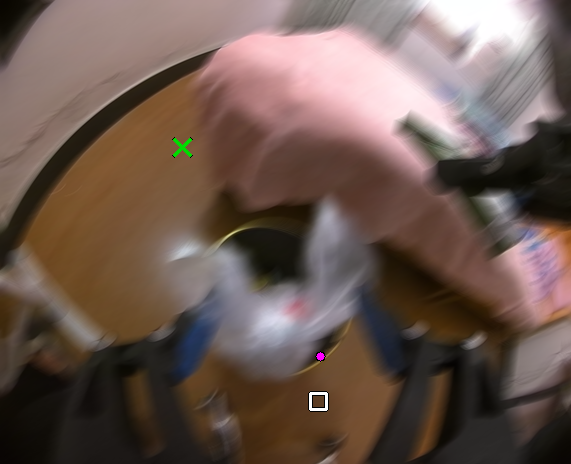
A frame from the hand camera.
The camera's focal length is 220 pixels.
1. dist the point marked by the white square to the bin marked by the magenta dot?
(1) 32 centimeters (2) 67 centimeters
1
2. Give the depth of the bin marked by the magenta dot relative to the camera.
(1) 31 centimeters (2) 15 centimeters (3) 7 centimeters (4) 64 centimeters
1
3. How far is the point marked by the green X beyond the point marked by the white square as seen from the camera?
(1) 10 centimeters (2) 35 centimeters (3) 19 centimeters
3
